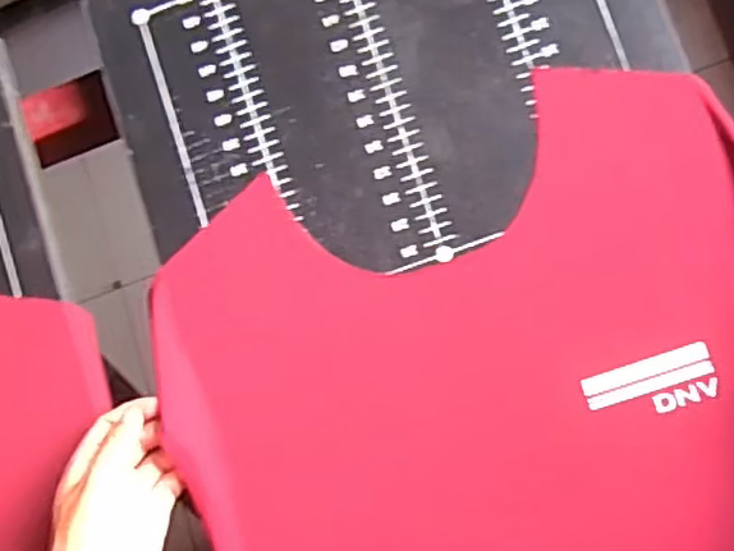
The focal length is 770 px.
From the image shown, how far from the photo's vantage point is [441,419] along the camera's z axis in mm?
539

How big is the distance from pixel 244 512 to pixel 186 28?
36.0 cm

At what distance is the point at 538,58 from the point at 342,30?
145 mm

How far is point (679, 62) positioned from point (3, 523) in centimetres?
66.2

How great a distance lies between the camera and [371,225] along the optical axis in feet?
1.800

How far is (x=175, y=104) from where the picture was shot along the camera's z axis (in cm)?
59.2

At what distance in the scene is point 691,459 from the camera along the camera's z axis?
0.485 m

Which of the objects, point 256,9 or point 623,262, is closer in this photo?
point 623,262

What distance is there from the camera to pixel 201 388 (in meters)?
0.553

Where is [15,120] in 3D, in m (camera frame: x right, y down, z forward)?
(-0.273, -0.121, 0.625)

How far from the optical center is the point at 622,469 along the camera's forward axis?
49.9cm

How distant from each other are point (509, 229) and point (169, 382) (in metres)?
0.261

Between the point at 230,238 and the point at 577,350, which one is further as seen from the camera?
the point at 230,238

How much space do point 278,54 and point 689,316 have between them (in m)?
0.349

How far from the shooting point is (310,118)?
0.568 meters

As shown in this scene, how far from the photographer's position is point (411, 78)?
1.806ft

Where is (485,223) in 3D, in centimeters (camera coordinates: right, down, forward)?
(8.4, -3.7, 53.2)

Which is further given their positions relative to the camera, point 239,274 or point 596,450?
point 239,274

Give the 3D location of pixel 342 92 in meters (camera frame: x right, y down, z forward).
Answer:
(-0.017, -0.133, 0.563)

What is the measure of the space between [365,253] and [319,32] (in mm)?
168

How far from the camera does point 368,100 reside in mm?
557
